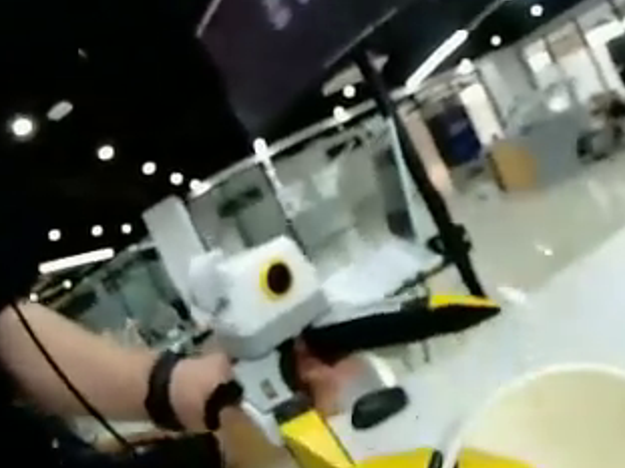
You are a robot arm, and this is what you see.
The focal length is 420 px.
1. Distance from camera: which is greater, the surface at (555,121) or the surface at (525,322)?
surface at (555,121)
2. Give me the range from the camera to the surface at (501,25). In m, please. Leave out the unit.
5.18
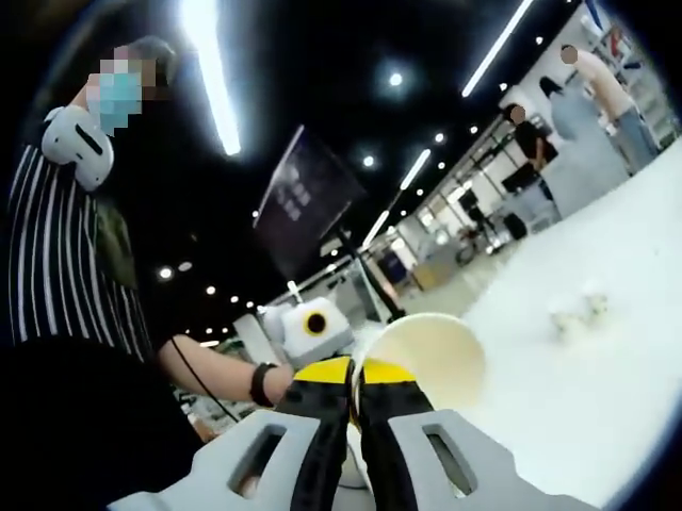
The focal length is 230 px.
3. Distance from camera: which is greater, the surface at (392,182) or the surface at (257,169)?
surface at (392,182)
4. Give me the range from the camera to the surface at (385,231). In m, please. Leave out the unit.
6.51
